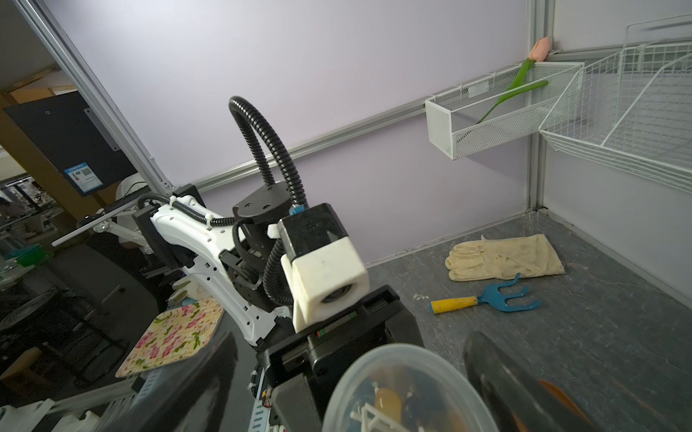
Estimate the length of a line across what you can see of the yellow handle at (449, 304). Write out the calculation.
True size ≈ 10.3 cm
Edges: (431, 308), (477, 299)
Apparent size = √((477 − 431)² + (308 − 299)²) = 47 px
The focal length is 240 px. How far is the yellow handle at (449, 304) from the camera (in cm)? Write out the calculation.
Distance from the camera = focal length × true size ÷ apparent size = 240 × 10.3 ÷ 47 = 52.6 cm
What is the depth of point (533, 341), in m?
0.455
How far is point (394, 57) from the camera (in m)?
0.578
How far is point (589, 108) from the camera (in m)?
0.508
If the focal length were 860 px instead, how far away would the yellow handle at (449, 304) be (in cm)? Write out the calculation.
Distance from the camera = focal length × true size ÷ apparent size = 860 × 10.3 ÷ 47 = 188.5 cm
